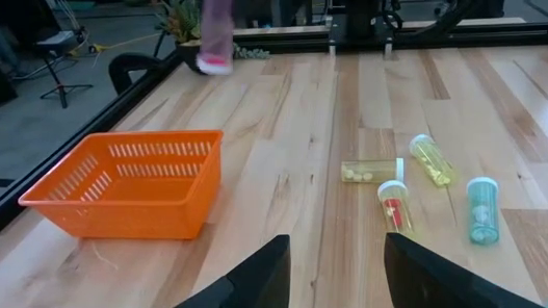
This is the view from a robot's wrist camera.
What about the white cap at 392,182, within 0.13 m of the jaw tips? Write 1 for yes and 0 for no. 0
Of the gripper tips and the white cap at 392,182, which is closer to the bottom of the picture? the gripper tips
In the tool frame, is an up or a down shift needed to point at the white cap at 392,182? down
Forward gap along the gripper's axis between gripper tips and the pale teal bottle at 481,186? 0.191 m
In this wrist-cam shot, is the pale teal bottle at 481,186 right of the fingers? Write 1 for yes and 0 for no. 1
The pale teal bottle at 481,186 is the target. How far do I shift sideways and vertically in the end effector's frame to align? right 0.145 m, down 0.045 m
